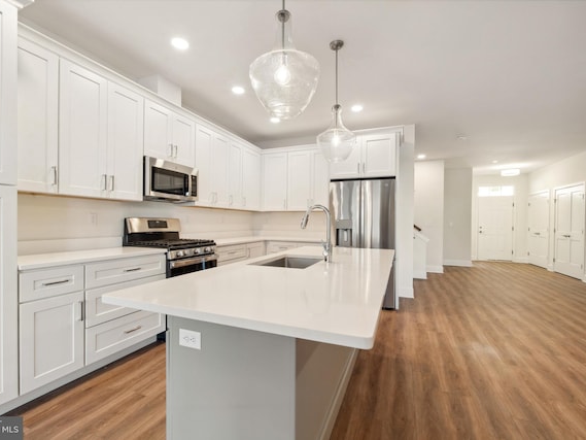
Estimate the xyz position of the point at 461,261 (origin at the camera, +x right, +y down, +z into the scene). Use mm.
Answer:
(4633, 1134, 8040)

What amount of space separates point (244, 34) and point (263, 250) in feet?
10.2

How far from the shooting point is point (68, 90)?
2121 millimetres

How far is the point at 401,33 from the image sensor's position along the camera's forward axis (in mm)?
2333

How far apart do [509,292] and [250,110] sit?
17.4 feet

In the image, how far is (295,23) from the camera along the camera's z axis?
2.20m

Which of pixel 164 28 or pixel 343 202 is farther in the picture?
pixel 343 202

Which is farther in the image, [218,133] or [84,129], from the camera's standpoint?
[218,133]

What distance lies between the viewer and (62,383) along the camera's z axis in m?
1.92

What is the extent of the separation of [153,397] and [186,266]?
123 cm

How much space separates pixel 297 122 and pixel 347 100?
1.02 metres

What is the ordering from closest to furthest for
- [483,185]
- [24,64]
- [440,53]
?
[24,64], [440,53], [483,185]

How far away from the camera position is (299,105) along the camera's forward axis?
1724 millimetres

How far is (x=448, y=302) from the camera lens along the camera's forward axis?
4.39 metres

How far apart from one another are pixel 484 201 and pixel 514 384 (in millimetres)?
8512

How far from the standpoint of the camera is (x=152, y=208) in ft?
10.6

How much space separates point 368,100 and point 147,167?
2.72m

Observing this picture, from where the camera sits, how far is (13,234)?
1.62m

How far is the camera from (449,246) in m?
8.12

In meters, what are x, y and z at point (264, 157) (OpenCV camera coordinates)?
(-0.53, -1.13, 5.08)

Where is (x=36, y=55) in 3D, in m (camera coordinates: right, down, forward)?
(-1.80, -1.16, 1.91)

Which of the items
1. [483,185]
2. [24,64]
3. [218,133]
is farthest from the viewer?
[483,185]
